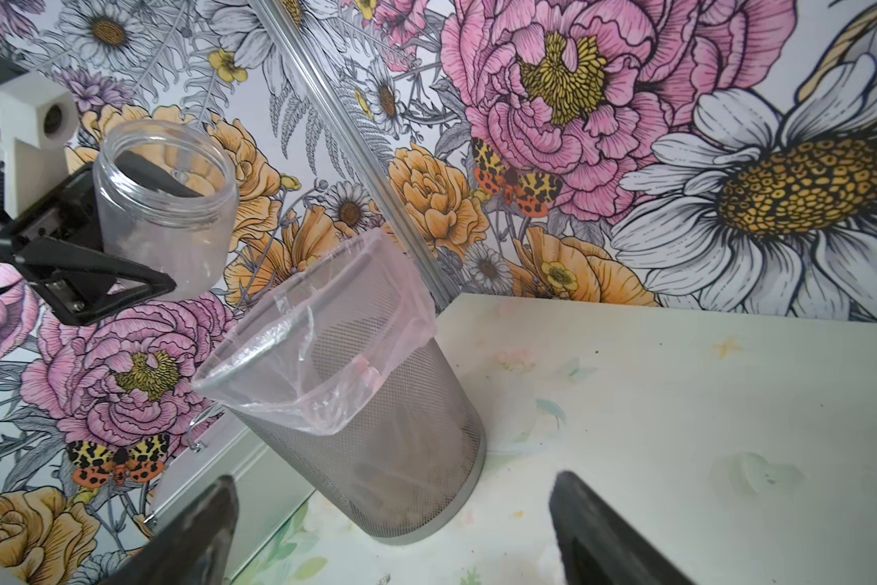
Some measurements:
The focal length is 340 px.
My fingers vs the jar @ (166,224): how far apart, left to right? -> left by 6.0 in
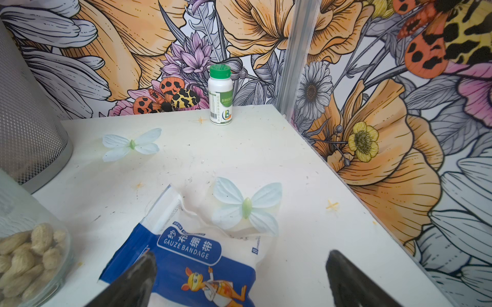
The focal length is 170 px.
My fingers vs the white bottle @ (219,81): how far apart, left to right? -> left by 1.8 in
